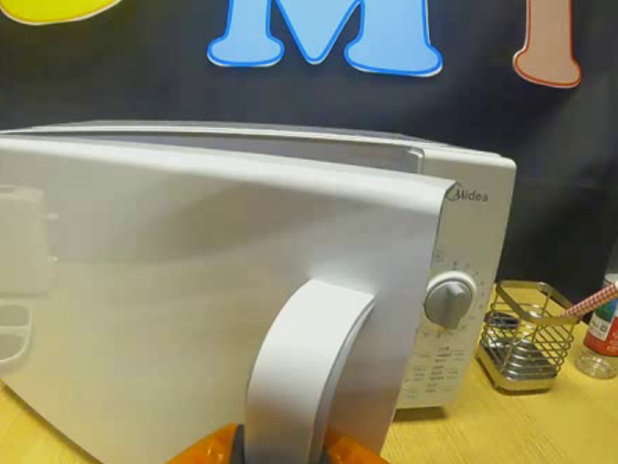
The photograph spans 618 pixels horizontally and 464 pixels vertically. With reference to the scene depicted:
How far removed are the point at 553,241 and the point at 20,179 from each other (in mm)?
722

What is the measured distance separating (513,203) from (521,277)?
0.139 m

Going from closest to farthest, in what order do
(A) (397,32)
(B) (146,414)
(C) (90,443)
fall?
1. (B) (146,414)
2. (C) (90,443)
3. (A) (397,32)

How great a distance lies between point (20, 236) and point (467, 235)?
10.64 inches

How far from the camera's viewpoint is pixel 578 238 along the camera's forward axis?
665 millimetres

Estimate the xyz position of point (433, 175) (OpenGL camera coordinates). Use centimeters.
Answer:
(7.8, 4.0, -27.3)

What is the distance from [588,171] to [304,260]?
2.304ft

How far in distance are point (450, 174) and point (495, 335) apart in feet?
0.853

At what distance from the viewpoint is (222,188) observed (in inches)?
5.30

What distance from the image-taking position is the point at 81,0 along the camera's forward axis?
1.774ft

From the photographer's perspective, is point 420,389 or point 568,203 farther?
point 568,203

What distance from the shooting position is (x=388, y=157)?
0.267 metres

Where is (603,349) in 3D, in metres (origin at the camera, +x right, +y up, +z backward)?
(0.326, -0.142, -0.408)

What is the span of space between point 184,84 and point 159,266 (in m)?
0.527

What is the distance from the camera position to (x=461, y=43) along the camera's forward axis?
0.599 metres

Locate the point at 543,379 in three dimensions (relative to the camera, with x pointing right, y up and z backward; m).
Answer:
(0.232, -0.161, -0.380)

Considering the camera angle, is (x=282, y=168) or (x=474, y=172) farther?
(x=474, y=172)

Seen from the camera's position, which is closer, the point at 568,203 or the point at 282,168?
the point at 282,168

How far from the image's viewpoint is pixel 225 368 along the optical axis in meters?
0.148

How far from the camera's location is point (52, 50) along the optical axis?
1.816 ft

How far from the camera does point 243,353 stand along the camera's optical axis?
14.3 cm

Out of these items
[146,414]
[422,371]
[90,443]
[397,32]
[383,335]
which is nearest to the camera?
[383,335]

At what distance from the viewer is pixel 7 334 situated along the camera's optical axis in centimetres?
24.9
